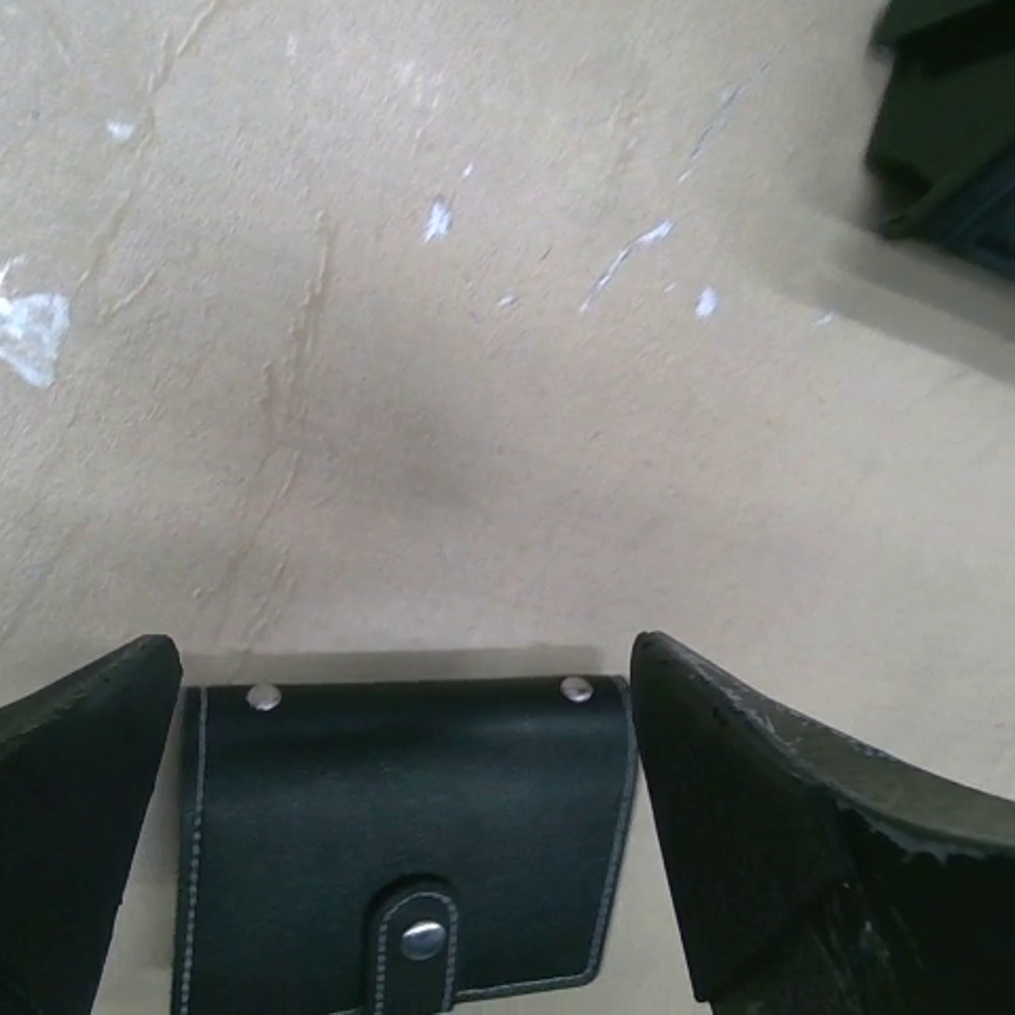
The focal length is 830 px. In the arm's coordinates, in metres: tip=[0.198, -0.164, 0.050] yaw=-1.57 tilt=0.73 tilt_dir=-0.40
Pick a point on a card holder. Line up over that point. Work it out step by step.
Card holder: pixel (404, 846)
Going straight down, the gripper lands at: (350, 597)
Gap right in the picture ≈ 0.006 m
Gap up in the picture ≈ -0.052 m
Picture right, in the arm's axes = (cos(yaw), sin(yaw)) = (cos(-1.57), sin(-1.57)) = (0.001, -1.000)
Picture up, in the arm's axes = (-sin(yaw), cos(yaw)) = (1.000, 0.001)
Move = gap right × picture right + gap up × picture up = 0.006 × (0.001, -1.000) + (-0.052) × (1.000, 0.001) = (-0.052, -0.006) m
Goal = tip + move = (0.198, -0.164) + (-0.052, -0.006) = (0.146, -0.170) m
Length of the move = √((-0.052)² + (-0.006)²) = 0.052 m
Lined up before moving (within 0.02 m)? 0.052 ≥ 0.02, so no
